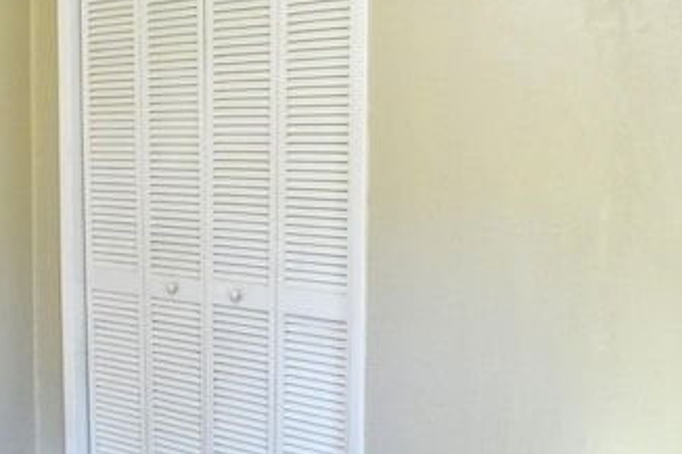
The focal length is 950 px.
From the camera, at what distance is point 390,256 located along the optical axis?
9.17 ft

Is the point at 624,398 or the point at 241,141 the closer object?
the point at 624,398

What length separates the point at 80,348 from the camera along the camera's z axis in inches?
141

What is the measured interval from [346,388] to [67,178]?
1.39 metres

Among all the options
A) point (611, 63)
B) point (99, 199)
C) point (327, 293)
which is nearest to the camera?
point (611, 63)

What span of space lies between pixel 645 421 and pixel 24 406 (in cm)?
237

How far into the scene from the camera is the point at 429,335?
2741mm

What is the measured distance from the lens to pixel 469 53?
2.65 metres

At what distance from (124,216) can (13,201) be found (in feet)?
1.66

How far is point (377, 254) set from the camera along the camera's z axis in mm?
2816

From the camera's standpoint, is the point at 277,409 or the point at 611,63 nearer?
the point at 611,63

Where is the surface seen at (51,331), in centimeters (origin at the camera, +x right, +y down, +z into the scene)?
(-114, 41, 364)

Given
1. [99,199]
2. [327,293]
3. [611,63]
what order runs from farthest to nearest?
[99,199], [327,293], [611,63]

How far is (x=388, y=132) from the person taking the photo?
2776 mm

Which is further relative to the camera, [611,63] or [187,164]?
[187,164]

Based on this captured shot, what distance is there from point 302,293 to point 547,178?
0.87 m

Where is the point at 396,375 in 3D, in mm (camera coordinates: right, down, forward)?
(160, 436, 2798)

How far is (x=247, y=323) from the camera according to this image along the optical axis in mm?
3144

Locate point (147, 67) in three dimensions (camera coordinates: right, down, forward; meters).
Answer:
(-0.68, -0.56, 3.33)

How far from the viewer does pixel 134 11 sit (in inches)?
132

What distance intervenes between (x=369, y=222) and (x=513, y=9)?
712 mm

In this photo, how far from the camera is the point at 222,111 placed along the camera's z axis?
10.3ft

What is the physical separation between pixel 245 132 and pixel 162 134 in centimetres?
38
